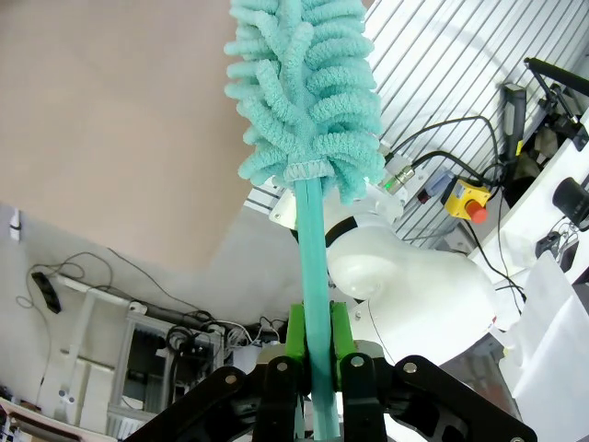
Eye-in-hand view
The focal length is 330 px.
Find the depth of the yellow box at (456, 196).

about 63.3 centimeters

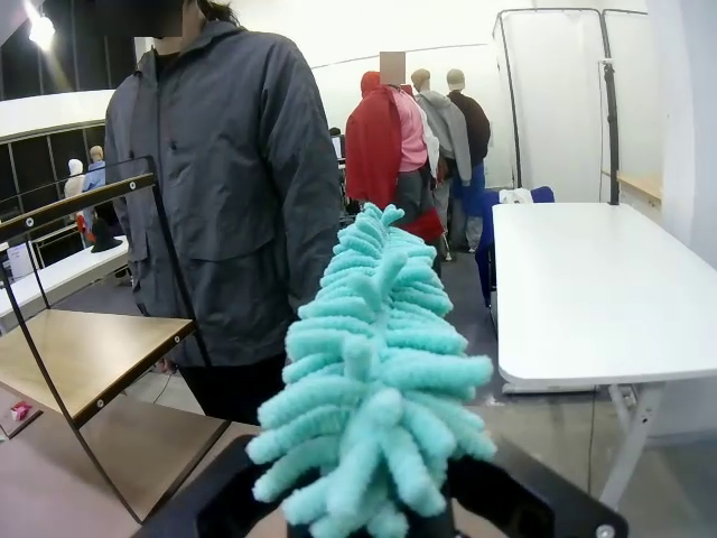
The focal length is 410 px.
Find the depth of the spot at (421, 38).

about 527.7 centimeters

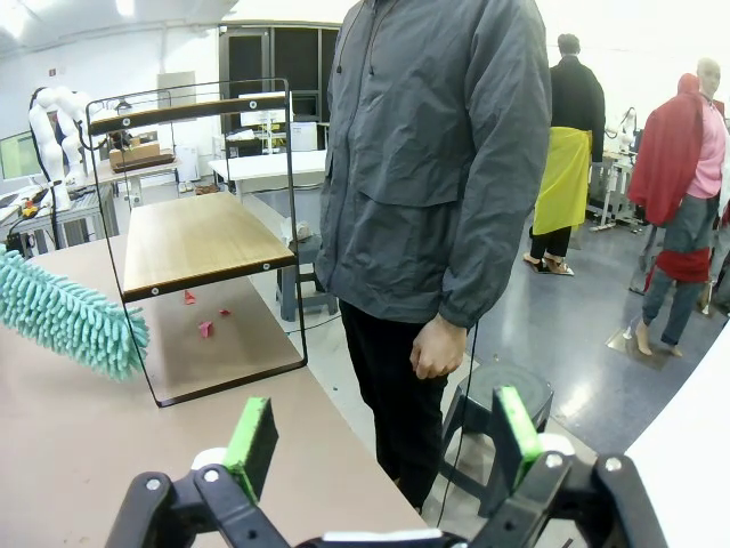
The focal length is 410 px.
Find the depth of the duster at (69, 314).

about 41.0 centimeters

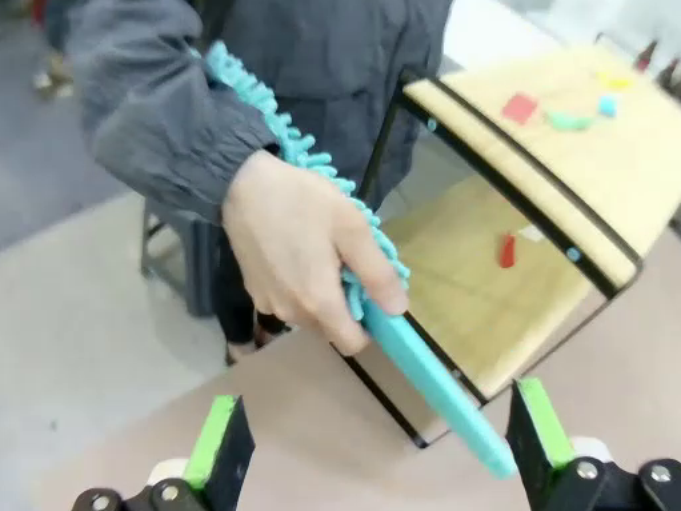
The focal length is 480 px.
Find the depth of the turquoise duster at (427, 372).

about 26.2 centimeters

